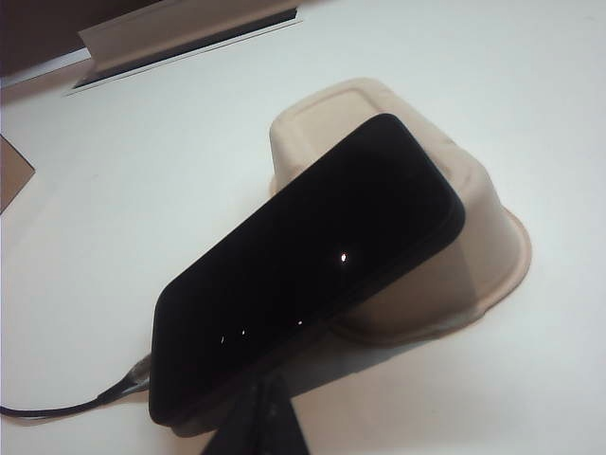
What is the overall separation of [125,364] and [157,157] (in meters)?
0.231

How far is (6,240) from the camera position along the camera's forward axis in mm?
401

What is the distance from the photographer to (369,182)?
0.594ft

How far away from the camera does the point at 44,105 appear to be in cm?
67.7

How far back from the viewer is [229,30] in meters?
0.647

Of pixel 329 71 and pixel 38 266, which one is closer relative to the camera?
pixel 38 266

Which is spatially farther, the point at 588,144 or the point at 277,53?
the point at 277,53

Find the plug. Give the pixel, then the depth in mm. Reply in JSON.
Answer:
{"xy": [133, 377], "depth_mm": 226}

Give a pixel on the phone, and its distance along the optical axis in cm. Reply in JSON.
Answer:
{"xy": [304, 274], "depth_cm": 17.8}

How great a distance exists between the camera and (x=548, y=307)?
0.191m

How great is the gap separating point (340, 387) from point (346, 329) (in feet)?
0.094

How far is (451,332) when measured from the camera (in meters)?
0.198

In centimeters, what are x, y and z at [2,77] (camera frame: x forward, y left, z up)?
(82.5, 58.8, 28.6)

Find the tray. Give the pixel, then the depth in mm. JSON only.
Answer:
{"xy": [472, 246], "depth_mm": 189}

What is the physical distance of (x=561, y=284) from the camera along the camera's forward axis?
7.75 inches

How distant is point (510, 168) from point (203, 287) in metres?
0.190

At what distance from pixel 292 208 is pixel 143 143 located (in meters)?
0.309

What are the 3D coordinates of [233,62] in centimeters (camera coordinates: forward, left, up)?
(54.0, 9.4, 20.5)

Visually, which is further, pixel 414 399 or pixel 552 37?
pixel 552 37

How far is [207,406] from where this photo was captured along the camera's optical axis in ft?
0.602
